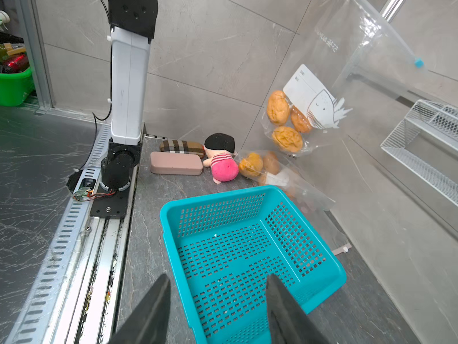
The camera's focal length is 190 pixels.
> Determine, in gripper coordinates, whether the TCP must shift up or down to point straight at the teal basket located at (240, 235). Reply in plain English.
To aim directly at the teal basket located at (240, 235), the end effector must shift, in its own frame, down.
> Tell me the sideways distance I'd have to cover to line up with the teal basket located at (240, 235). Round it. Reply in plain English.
The left/right gap between the gripper fingers and the teal basket located at (240, 235) measures 5 centimetres right.
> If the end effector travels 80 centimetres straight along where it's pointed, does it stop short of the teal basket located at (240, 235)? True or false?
False.
